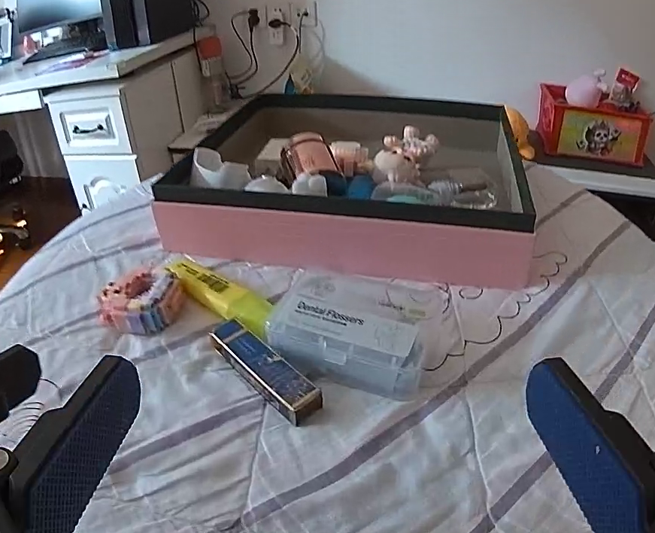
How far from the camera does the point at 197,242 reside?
35.2cm

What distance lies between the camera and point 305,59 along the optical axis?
1420 millimetres

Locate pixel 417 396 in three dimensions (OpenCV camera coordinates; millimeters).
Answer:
(49, 71, 243)

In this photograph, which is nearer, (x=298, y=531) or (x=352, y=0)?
(x=298, y=531)

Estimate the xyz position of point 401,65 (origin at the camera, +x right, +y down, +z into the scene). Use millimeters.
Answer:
(239, -637, 1371)

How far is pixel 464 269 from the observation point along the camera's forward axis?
1.005 ft

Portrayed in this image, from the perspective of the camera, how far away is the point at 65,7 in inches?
51.39

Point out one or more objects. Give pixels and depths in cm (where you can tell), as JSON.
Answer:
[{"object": "red toy box", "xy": [594, 129], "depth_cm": 112.7}, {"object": "yellow highlighter", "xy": [218, 296], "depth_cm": 29.5}, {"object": "clear dental flosser box", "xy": [350, 336]}, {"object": "striped white cloth", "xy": [376, 505], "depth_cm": 19.2}, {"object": "pink storage box", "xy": [346, 242], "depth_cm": 31.7}, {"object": "blue-and-gold slim box", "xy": [267, 373], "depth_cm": 24.5}]

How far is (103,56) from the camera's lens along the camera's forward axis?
1153 mm

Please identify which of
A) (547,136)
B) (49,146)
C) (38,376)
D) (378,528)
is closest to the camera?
(38,376)

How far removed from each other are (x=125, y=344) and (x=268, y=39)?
137.0cm

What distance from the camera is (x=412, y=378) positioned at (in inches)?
9.13

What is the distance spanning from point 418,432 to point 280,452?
70mm

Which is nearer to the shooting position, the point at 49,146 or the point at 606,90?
the point at 606,90

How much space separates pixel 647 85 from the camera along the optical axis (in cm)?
118.0

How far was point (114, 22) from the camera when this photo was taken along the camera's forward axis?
1127mm

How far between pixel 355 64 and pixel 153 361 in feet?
4.45

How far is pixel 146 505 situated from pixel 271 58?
1.48 m
